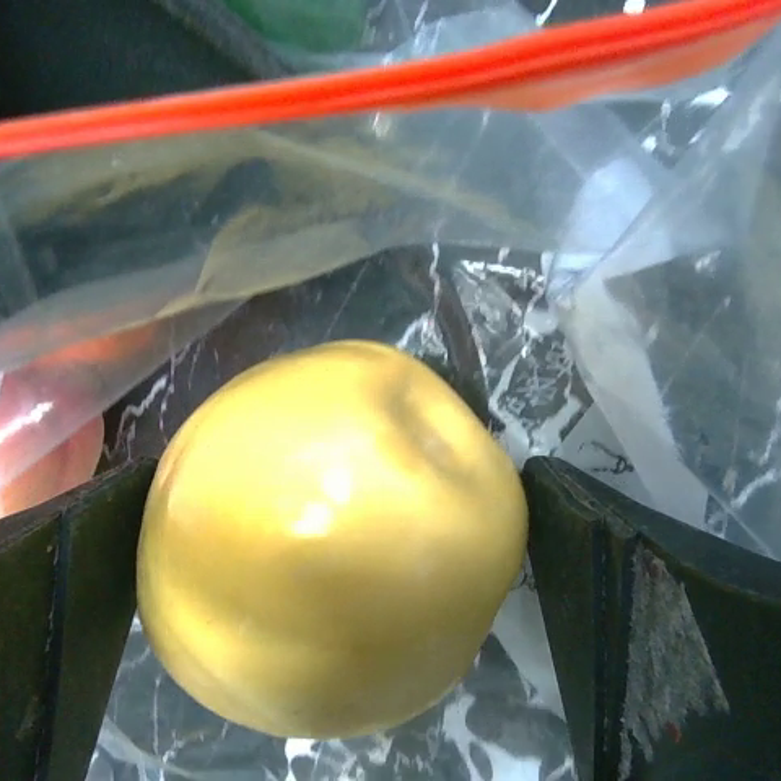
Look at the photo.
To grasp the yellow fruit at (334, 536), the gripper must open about 0.07m.
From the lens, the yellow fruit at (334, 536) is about 0.11m away.
